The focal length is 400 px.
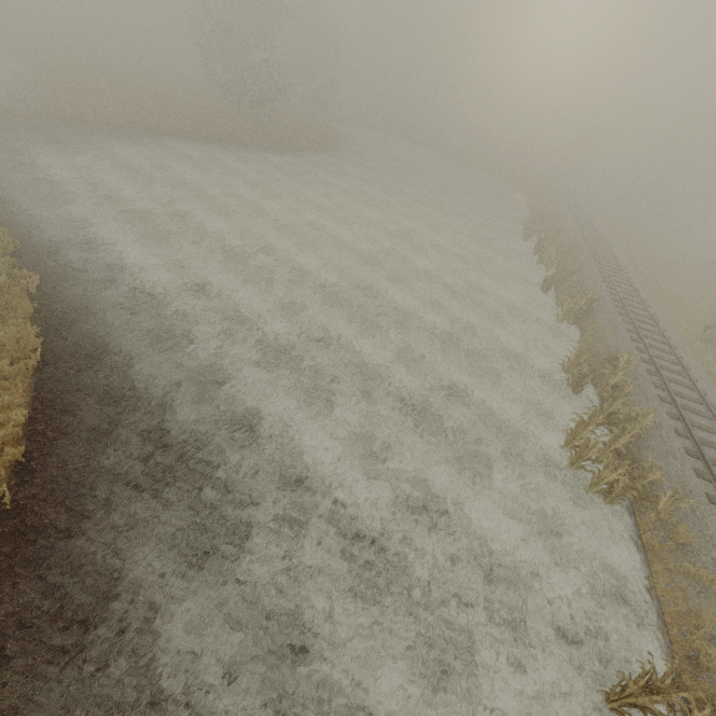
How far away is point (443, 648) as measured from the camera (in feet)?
25.0

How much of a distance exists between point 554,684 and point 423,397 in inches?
314

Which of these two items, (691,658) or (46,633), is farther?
(691,658)

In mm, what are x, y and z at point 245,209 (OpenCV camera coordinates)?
(-6422, -8491, 23186)

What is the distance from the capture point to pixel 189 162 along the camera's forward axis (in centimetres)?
2707

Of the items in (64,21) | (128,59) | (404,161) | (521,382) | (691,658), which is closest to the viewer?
(691,658)

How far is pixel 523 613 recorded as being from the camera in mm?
8554

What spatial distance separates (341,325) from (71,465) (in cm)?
988

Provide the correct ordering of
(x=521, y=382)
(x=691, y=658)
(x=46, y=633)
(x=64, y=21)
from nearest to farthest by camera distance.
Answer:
(x=46, y=633), (x=691, y=658), (x=521, y=382), (x=64, y=21)

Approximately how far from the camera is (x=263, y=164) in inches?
1214

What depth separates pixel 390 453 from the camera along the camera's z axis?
36.8ft

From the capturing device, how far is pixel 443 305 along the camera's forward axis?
64.5ft

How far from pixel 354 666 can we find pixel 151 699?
130 inches

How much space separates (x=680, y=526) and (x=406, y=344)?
9.97 metres

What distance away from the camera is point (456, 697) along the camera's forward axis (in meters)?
7.05

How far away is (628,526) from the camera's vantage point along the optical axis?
36.6 feet

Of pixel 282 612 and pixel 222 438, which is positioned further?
pixel 222 438

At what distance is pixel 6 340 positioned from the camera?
10035mm

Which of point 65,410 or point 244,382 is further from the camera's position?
point 244,382

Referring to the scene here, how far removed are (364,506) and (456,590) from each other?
2714mm

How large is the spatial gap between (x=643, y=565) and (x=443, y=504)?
17.7ft
